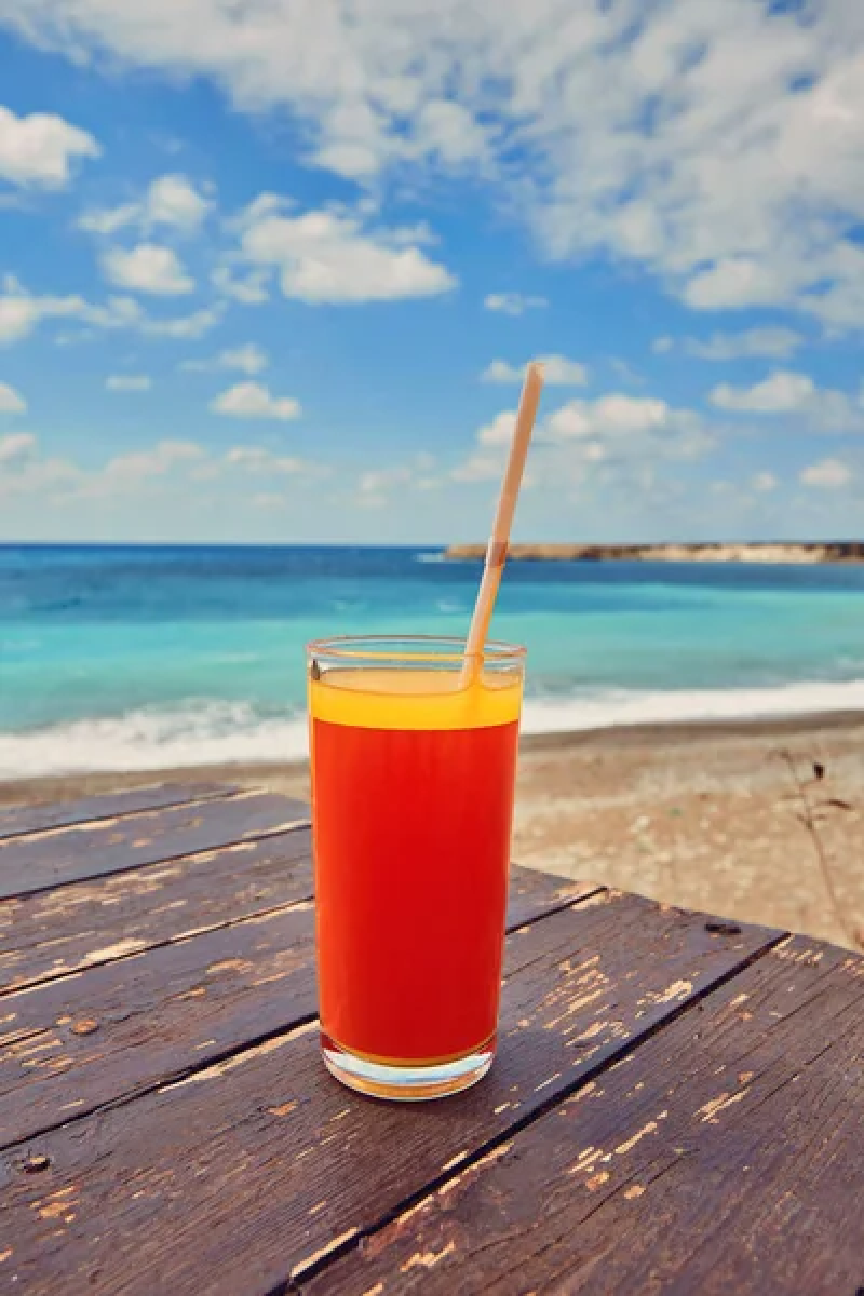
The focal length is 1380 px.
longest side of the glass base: 4.8 centimeters
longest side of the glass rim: 7.1 centimeters
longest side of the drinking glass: 14.4 centimeters
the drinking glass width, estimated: 5.9 centimeters
